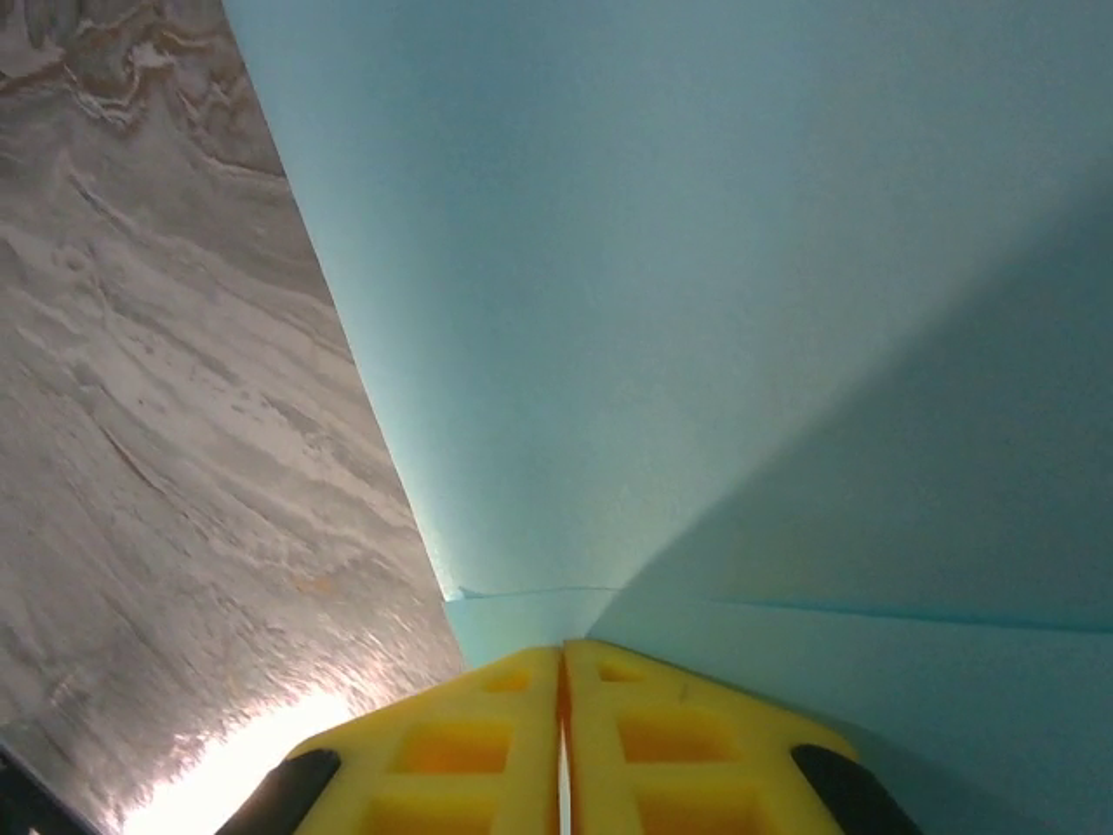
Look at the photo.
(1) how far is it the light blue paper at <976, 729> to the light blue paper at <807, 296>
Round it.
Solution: 4cm
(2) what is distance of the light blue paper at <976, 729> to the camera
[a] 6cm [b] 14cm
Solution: a
